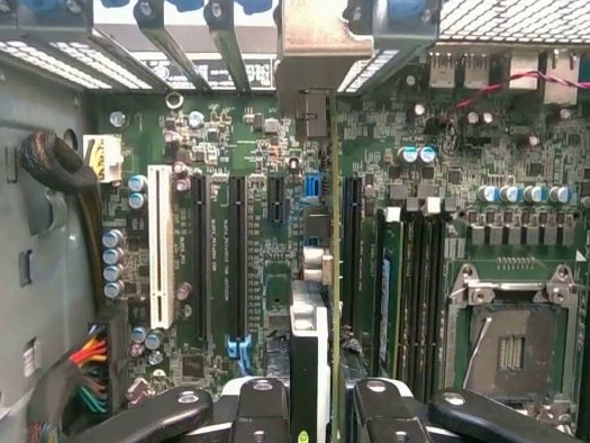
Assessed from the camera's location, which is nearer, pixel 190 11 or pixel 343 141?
pixel 190 11

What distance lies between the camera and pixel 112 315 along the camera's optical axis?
0.23m

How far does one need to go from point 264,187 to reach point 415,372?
136 mm

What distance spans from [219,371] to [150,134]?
13.7 cm

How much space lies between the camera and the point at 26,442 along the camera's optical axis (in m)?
0.18

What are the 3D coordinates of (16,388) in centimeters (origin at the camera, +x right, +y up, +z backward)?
(-11.2, -6.7, -17.6)

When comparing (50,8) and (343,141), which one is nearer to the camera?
(50,8)

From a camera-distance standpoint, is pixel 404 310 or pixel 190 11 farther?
pixel 404 310

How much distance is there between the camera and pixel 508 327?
0.835 ft

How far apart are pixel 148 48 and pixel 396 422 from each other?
5.53 inches

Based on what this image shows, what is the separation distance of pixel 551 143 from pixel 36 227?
0.869 feet

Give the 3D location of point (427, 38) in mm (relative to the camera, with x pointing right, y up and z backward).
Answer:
(40, 55, -132)

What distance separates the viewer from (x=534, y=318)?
0.835 ft

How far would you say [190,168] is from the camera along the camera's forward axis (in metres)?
0.24

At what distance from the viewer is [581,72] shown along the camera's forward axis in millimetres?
234

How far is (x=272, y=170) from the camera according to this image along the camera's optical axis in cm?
24.1

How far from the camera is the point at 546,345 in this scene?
257 millimetres
